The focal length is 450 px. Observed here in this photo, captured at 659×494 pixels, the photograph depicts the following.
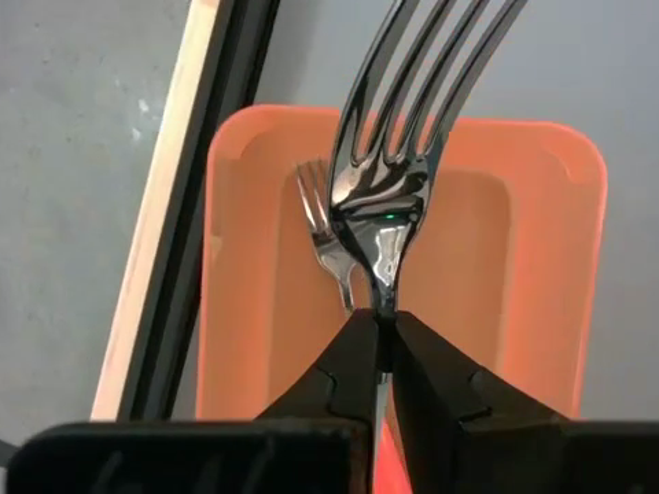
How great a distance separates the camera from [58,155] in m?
1.12

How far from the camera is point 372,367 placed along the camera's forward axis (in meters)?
0.07

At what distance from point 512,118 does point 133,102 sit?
1.08 m

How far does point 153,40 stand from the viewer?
106.5 centimetres

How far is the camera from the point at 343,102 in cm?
20.3

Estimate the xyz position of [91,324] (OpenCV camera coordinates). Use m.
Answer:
(-0.608, 0.198, 1.146)

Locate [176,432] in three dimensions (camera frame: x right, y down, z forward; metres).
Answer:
(-0.012, 0.014, 0.035)

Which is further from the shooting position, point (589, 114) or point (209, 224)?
point (589, 114)

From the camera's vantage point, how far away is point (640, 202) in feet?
0.63

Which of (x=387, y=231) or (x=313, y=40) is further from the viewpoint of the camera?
(x=313, y=40)

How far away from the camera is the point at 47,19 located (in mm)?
1097

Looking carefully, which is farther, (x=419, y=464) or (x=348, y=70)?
(x=348, y=70)

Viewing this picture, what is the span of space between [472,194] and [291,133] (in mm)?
90

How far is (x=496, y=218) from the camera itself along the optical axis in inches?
7.81

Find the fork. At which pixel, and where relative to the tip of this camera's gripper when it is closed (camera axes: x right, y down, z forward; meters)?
[383,179], offset (-0.003, -0.034, -0.020)

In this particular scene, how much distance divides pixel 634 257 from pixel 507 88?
9.4 centimetres

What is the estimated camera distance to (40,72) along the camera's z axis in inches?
43.68

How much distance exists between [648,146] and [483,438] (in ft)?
0.64
